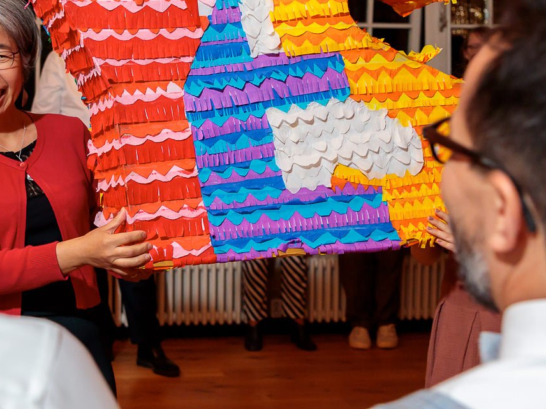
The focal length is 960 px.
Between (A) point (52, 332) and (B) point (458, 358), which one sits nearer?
(A) point (52, 332)

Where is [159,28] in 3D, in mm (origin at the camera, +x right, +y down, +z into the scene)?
(-215, -331, 1790)

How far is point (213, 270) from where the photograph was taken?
519 cm

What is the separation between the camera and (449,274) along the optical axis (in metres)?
2.28

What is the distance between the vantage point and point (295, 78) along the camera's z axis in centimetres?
183

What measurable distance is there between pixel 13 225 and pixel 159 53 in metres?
0.43

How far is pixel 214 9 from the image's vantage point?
1.82 m

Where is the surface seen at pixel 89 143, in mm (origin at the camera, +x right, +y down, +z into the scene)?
(-368, -124, 1899)

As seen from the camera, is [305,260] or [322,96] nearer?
[322,96]

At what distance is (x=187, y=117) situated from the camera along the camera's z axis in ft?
5.86

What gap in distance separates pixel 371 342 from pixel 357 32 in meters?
3.49

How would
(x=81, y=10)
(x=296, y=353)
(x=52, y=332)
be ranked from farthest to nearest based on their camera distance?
(x=296, y=353) > (x=81, y=10) > (x=52, y=332)

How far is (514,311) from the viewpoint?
84 centimetres

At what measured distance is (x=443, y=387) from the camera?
0.78m

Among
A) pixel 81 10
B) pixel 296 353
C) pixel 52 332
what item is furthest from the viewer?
pixel 296 353

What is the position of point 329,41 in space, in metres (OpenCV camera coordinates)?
(0.11, -0.32, 1.84)

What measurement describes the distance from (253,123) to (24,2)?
1.67ft

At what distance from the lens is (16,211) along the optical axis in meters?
1.80

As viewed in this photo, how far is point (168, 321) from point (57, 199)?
340 centimetres

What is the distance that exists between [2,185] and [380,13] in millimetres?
3992

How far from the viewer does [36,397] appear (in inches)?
29.2

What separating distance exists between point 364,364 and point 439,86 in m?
3.02

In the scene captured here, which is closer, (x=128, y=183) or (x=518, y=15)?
(x=518, y=15)
